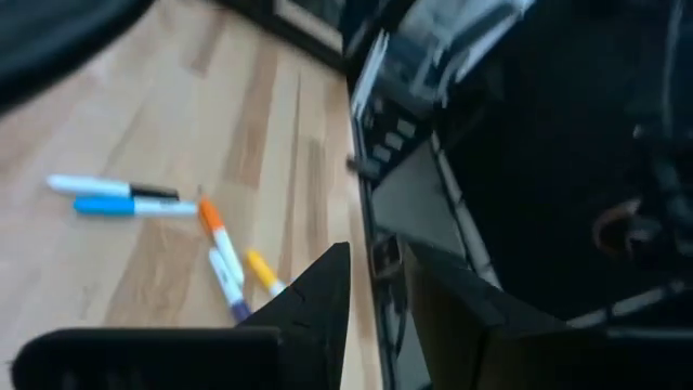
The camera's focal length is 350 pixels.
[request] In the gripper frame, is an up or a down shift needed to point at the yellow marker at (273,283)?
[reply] down
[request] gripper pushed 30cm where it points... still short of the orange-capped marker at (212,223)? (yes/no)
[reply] no
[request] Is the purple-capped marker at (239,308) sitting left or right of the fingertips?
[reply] left
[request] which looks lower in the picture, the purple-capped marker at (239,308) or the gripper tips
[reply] the purple-capped marker at (239,308)
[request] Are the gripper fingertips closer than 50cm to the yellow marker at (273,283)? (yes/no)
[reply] yes
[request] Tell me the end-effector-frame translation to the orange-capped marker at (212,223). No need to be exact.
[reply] 13cm left; 7cm down; 19cm forward
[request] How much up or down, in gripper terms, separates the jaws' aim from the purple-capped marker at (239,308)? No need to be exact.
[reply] 12cm down
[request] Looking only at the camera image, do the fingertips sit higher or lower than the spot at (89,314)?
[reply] higher
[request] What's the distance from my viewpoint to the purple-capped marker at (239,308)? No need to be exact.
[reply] about 28cm
